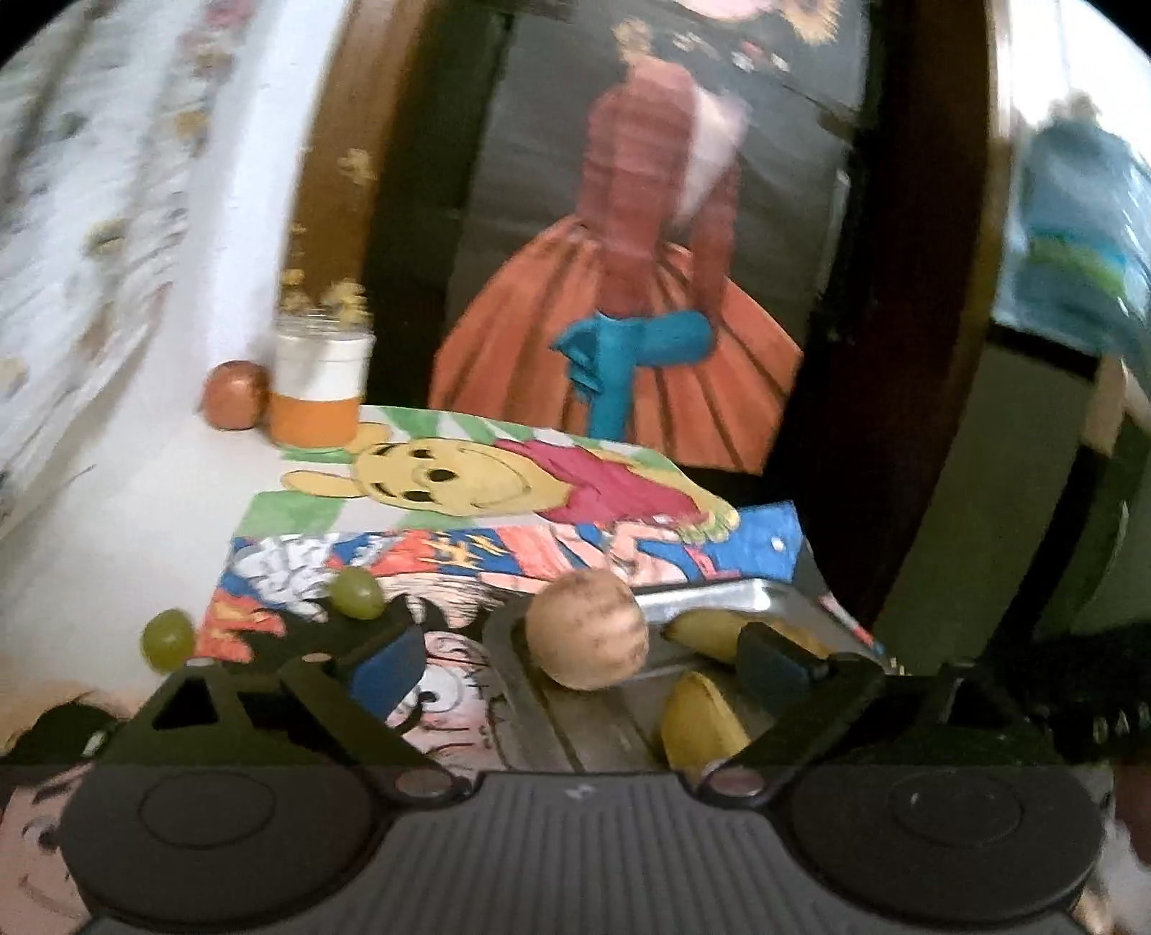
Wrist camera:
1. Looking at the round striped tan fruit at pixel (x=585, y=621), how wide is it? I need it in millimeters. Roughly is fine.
48
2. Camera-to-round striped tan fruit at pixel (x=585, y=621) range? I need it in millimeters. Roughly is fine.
200
